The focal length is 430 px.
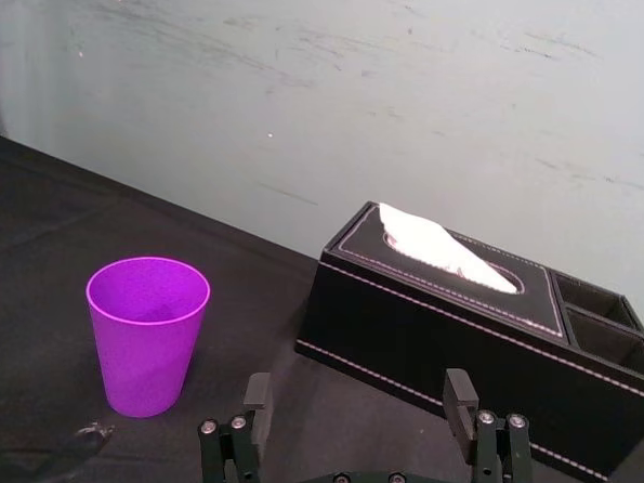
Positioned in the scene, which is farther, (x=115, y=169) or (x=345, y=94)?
(x=115, y=169)

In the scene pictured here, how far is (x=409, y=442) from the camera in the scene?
28.8 cm

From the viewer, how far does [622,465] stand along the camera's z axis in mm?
317

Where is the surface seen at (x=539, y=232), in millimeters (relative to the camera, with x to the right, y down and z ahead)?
(322, -14, 621)

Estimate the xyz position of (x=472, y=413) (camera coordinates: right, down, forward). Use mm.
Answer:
(56, 63, 154)

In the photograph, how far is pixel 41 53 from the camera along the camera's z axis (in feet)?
2.688

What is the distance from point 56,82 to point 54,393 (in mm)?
782

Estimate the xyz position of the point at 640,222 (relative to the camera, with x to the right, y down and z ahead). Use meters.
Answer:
(0.436, -0.026, 0.570)

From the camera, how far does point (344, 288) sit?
301 millimetres

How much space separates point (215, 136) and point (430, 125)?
1.208ft

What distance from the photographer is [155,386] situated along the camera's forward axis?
24.3cm

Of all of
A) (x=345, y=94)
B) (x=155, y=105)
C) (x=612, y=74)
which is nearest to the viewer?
(x=612, y=74)

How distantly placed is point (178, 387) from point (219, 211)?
0.575m

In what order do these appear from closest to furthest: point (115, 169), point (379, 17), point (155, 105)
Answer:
1. point (379, 17)
2. point (155, 105)
3. point (115, 169)

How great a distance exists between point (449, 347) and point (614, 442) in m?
0.121

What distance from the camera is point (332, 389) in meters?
0.314

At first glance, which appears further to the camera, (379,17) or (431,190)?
(431,190)

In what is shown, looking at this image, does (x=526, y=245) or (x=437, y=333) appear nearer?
(x=437, y=333)

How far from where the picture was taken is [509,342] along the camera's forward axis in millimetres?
272

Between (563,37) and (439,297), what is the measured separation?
0.445 metres

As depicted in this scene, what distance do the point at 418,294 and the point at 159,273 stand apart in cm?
16.8

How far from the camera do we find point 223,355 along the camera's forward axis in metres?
0.318

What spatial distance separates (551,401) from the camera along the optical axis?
27.6 centimetres
